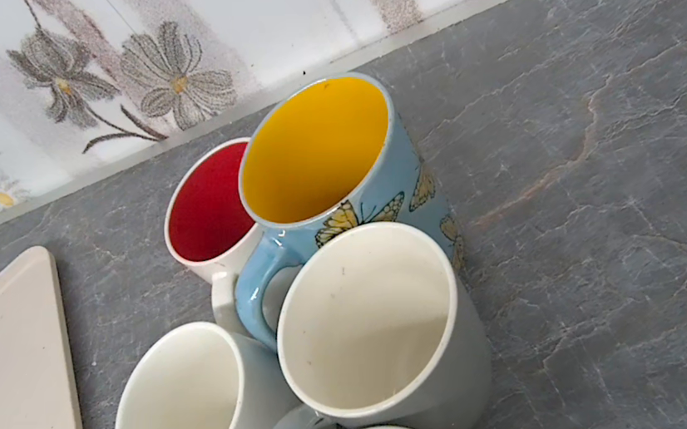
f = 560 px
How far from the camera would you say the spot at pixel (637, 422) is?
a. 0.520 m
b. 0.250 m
b.
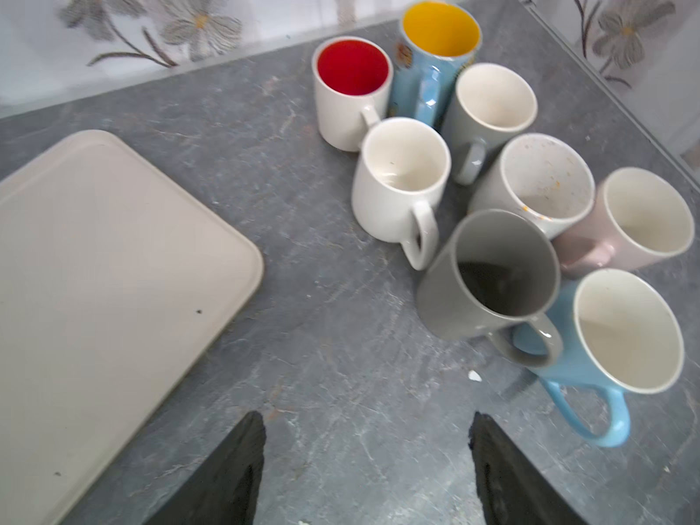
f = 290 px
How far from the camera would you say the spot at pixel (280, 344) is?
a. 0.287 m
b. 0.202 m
a.
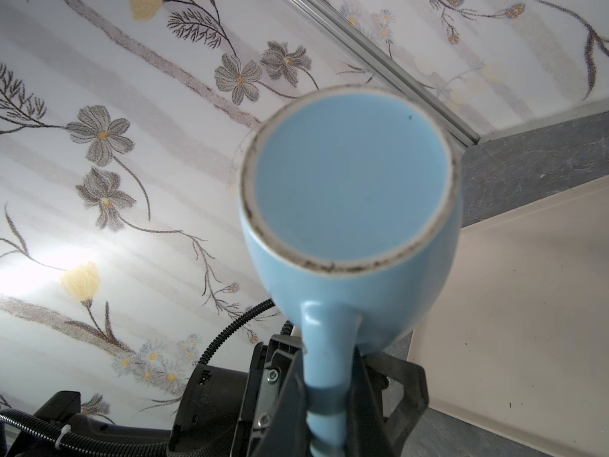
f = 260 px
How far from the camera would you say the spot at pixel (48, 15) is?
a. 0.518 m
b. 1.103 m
a.
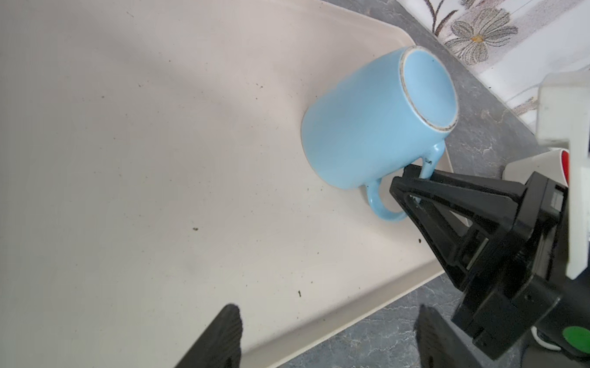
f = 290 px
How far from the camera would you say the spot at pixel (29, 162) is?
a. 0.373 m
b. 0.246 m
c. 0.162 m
c.
